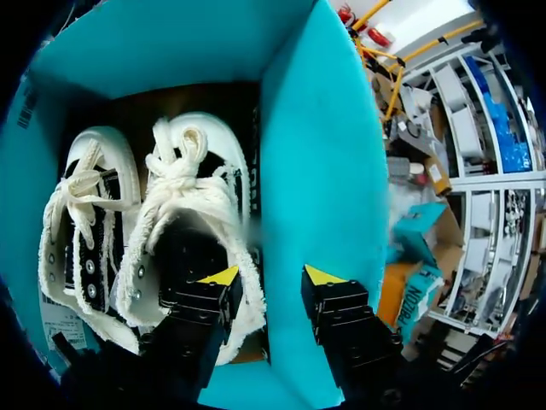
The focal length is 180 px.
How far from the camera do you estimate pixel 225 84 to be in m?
0.180

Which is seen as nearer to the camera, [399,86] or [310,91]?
[310,91]

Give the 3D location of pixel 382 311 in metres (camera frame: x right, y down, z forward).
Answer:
(0.674, 0.674, 0.826)

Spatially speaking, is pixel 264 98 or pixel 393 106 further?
pixel 393 106

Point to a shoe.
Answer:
(192, 213)

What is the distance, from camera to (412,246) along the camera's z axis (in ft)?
2.793

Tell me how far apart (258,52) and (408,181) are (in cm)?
140.7

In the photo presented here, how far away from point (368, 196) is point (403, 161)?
4.443 ft

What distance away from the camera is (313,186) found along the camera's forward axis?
100mm

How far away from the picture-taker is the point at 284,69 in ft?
0.391

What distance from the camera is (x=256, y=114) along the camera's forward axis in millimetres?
179

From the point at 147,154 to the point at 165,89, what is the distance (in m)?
0.086

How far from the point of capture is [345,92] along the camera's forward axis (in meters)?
0.071

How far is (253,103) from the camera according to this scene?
7.39 inches

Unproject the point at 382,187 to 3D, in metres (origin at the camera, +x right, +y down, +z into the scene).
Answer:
(0.043, -0.006, 0.063)

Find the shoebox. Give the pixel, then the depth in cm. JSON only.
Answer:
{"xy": [311, 144], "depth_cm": 9.9}

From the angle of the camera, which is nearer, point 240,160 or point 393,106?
point 240,160

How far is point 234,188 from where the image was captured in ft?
0.533

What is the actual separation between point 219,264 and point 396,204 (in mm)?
1236
